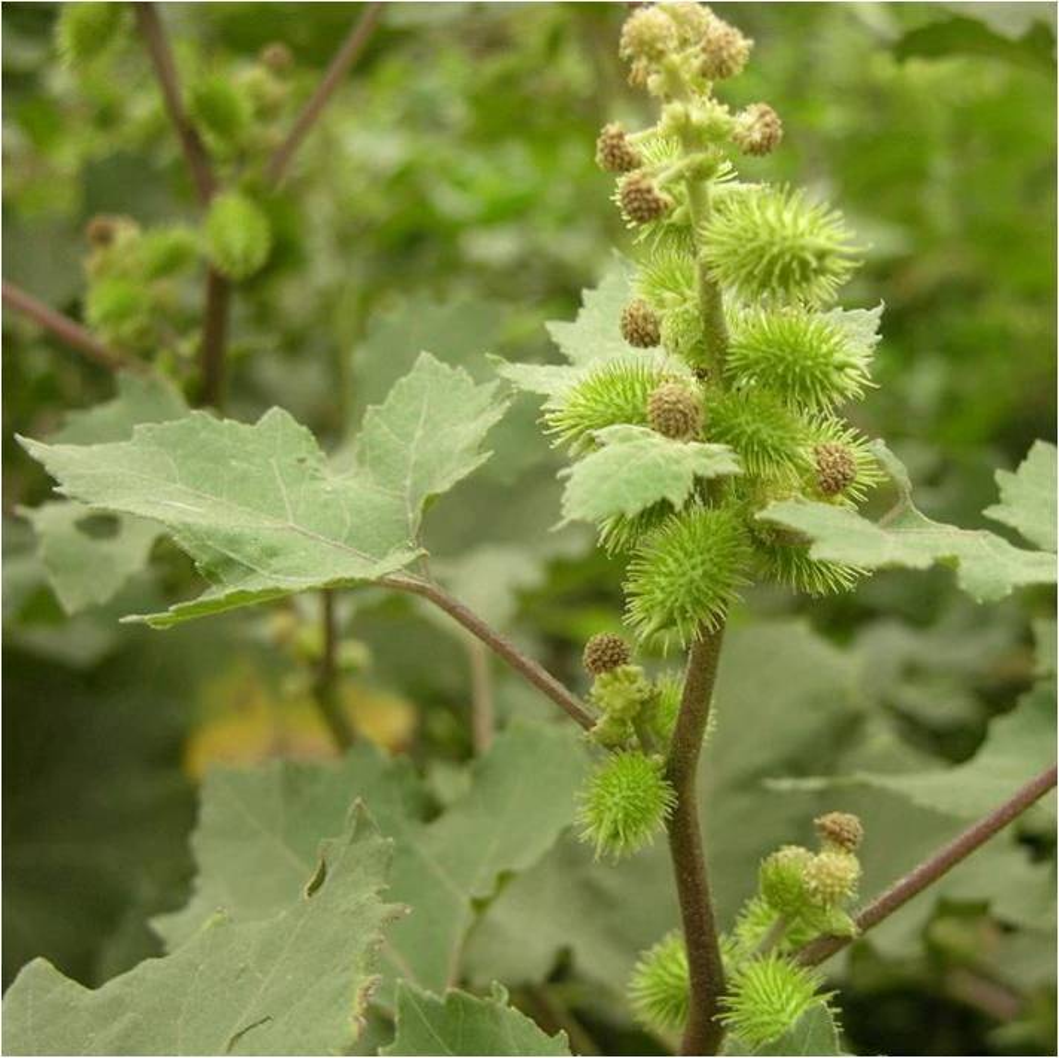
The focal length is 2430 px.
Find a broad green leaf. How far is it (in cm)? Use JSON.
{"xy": [287, 488], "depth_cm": 37.5}
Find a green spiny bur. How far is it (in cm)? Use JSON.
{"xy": [625, 804], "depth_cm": 34.2}
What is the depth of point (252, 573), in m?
0.355
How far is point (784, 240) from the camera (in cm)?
32.6
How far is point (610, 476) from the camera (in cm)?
31.7
